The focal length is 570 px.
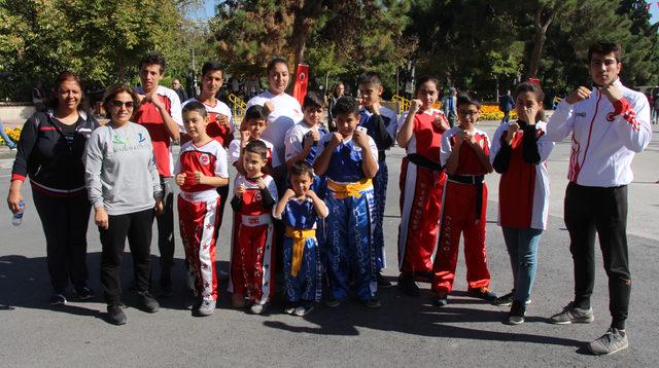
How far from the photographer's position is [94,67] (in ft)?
84.7

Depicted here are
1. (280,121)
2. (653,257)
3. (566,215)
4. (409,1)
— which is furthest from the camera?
(409,1)

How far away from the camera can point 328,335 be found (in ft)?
13.1

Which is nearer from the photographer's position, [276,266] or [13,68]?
[276,266]

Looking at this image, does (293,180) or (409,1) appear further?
(409,1)

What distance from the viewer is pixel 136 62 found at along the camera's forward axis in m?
21.6

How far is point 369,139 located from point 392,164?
318 inches

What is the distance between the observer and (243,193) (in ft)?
14.3

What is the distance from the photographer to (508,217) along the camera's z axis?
4113mm

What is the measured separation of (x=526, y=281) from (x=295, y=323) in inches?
66.6

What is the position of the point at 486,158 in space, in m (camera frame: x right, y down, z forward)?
(1.21, -0.19, 4.39)

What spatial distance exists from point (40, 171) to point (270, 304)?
2053mm

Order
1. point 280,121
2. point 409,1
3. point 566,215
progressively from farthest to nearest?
point 409,1, point 280,121, point 566,215

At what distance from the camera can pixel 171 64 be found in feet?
100.0

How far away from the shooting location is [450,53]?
115 ft

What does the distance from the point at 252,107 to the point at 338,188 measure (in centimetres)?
94

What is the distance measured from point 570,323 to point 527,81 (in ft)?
5.82

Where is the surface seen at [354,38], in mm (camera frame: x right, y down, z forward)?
(1155, -6672, 26172)

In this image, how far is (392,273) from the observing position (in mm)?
5359

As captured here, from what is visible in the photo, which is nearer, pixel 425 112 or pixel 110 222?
pixel 110 222

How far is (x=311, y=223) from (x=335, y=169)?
456 mm

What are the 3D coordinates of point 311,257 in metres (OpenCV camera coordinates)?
(-0.14, 0.56, 4.38)

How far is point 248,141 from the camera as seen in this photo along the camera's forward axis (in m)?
4.42
